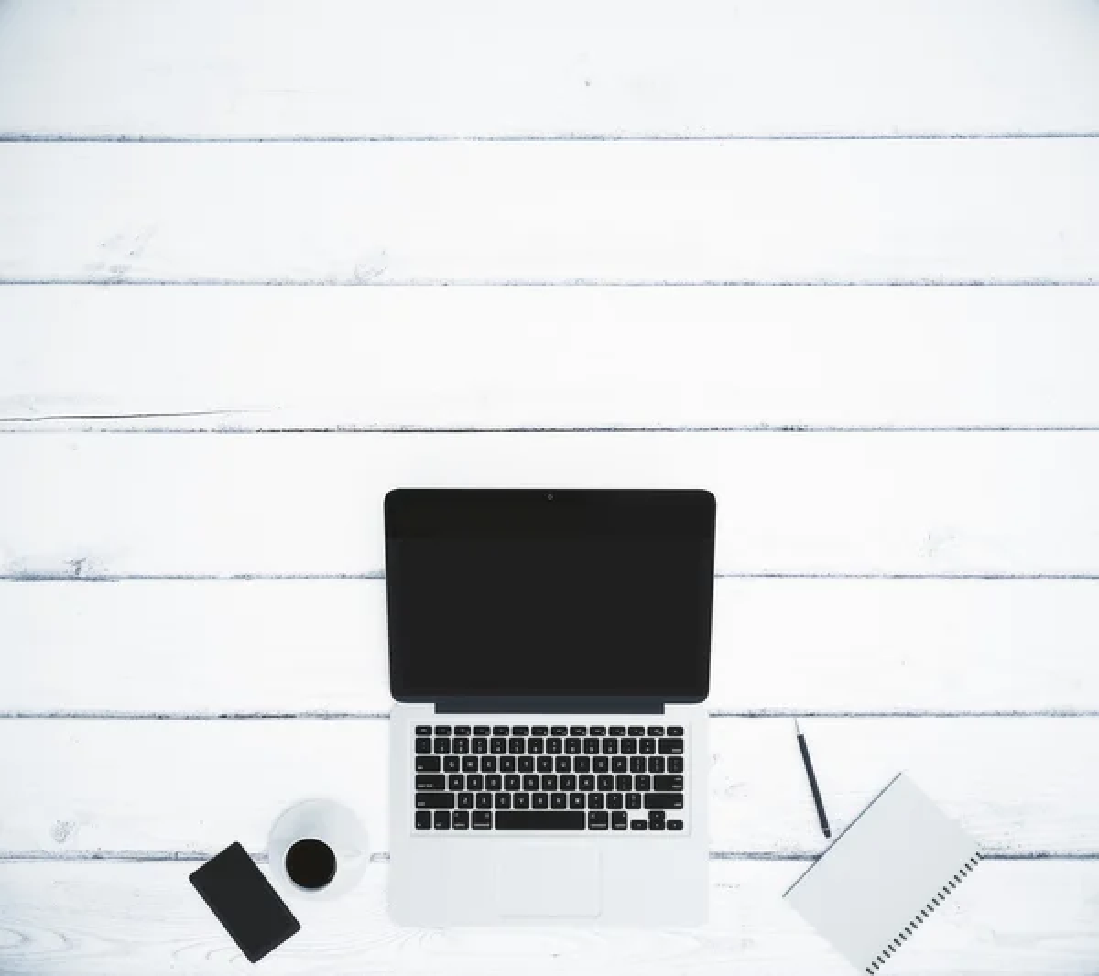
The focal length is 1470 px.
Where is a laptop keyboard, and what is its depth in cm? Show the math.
Pixel: (548, 777)
Edge pixels: (416, 777), (684, 777)
Apparent size = 684 - 416 = 268 px
Physical size ≈ 27.6 cm
Distance = focal length × physical size / apparent size = 1470 × 27.6 / 268 = 151.4 cm
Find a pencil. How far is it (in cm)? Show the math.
Pixel: (812, 780)
Edge pixels: (795, 718), (828, 835)
Apparent size = √((828 - 795)² + (835 - 718)²) = 122 px
Physical size ≈ 12.8 cm
Distance = focal length × physical size / apparent size = 1470 × 12.8 / 122 = 154.2 cm
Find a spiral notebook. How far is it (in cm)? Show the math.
Pixel: (885, 876)
Edge pixels: (826, 938), (942, 812)
Apparent size = √((942 - 826)² + (938 - 812)²) = 171 px
Physical size ≈ 17.8 cm
Distance = focal length × physical size / apparent size = 1470 × 17.8 / 171 = 153.0 cm
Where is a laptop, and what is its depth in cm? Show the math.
Pixel: (550, 705)
Edge pixels: (546, 489), (550, 921)
Apparent size = √((550 - 546)² + (921 - 489)²) = 432 px
Physical size ≈ 44.5 cm
Distance = focal length × physical size / apparent size = 1470 × 44.5 / 432 = 151.4 cm
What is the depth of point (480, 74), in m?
1.550
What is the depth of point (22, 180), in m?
1.555
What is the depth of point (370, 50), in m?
1.550
